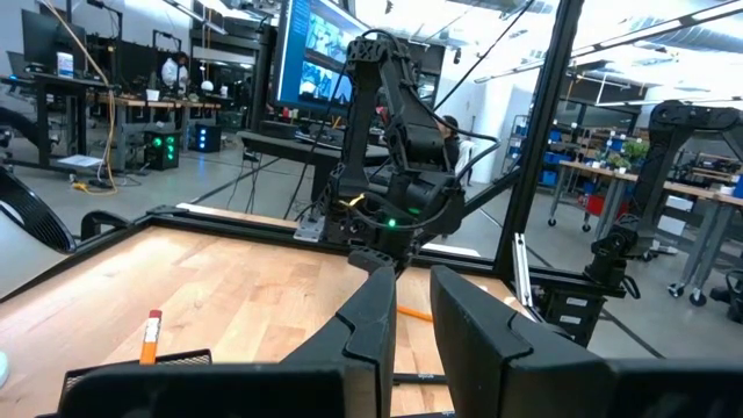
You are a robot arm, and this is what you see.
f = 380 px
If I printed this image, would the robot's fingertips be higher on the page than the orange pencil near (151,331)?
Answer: Yes.
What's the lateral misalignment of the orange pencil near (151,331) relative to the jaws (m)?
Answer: Estimate: 0.147 m left.
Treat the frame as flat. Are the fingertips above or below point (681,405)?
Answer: In the frame, the fingertips are above point (681,405).
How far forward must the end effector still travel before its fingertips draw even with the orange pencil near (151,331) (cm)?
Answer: Something like 9.2 cm.
